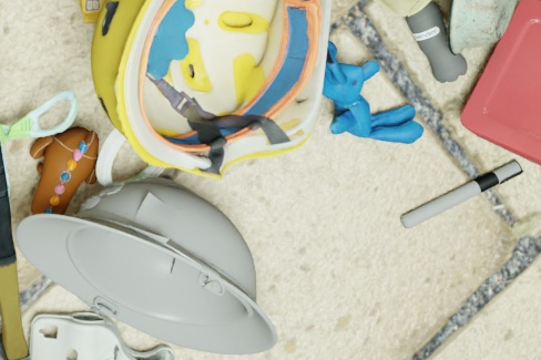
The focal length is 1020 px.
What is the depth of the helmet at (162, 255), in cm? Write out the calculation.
Opposite edges: (24, 218), (275, 344)
True span across the view: about 25.9 cm
Apparent span = sqrt((275 - 24)^2 + (344 - 218)^2) = 281 px
Depth = focal length * true span / apparent span = 1020 * 25.9 / 281 = 94.0 cm
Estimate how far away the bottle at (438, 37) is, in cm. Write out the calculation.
Opposite edges: (420, 10), (455, 80)
True span across the view: about 8.0 cm
Apparent span = sqrt((455 - 420)^2 + (80 - 10)^2) = 78 px
Depth = focal length * true span / apparent span = 1020 * 8.0 / 78 = 104.6 cm
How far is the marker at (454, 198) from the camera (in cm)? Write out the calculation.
Opposite edges: (401, 222), (520, 164)
True span across the view: about 13.8 cm
Apparent span = sqrt((520 - 401)^2 + (222 - 164)^2) = 132 px
Depth = focal length * true span / apparent span = 1020 * 13.8 / 132 = 106.6 cm
